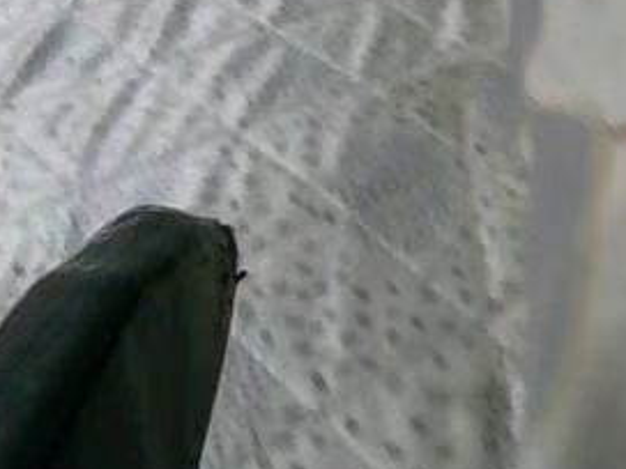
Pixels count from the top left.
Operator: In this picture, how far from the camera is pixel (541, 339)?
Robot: 348 mm
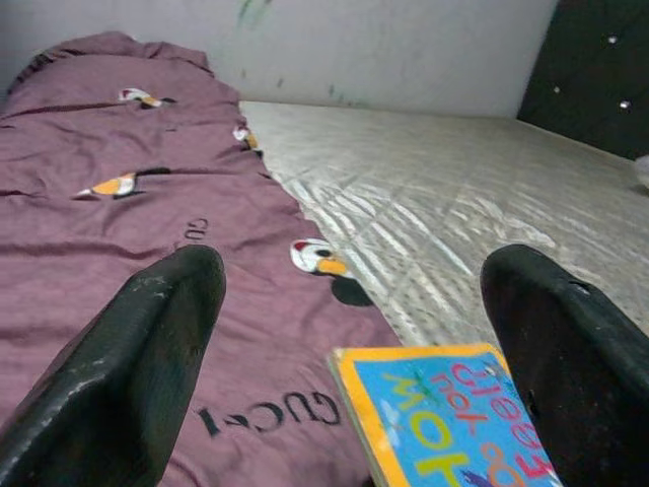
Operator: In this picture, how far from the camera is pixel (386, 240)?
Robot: 597 mm
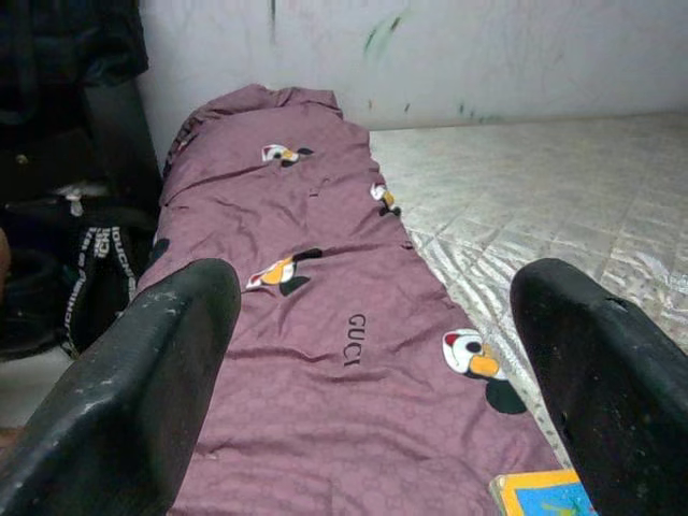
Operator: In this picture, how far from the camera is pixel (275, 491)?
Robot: 404 mm
